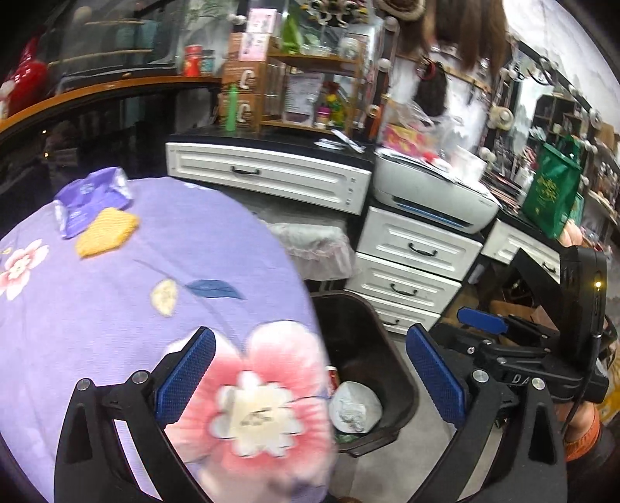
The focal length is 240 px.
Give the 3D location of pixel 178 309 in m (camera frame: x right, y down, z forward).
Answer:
(-0.123, 0.047, 0.193)

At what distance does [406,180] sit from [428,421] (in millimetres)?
908

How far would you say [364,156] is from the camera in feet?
2.176

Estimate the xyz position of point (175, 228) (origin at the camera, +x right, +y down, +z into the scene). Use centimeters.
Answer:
(-18.9, -4.4, 29.1)

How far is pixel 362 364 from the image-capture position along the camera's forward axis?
0.477 meters

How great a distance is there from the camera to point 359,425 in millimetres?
392

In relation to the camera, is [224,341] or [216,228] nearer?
[224,341]

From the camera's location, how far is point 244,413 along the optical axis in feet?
0.445

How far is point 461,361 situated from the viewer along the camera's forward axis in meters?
0.073

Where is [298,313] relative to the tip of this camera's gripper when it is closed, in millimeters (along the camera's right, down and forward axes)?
(-11, 16, 87)

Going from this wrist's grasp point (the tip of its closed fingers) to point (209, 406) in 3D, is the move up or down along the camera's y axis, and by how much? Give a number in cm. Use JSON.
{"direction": "down", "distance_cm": 6.9}

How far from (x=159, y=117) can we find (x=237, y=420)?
1.543 metres

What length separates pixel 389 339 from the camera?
0.405 m

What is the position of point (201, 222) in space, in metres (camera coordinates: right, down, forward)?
(-0.156, -0.053, 0.312)

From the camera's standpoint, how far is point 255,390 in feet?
0.497

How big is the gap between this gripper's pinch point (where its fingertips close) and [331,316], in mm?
393

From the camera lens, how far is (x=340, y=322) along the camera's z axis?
0.519m

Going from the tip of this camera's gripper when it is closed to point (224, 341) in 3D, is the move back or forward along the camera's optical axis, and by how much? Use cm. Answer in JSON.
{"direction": "forward", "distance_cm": 4.9}

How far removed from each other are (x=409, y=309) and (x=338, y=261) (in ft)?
1.220

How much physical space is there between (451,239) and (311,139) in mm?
589

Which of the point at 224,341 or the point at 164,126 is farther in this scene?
the point at 164,126

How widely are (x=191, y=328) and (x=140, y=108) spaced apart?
1.626 meters

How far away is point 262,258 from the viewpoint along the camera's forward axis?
0.272 metres

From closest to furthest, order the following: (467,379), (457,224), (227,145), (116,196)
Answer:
(467,379), (116,196), (457,224), (227,145)

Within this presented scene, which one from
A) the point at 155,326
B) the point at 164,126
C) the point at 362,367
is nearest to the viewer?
the point at 155,326

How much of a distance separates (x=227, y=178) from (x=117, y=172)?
49.1cm
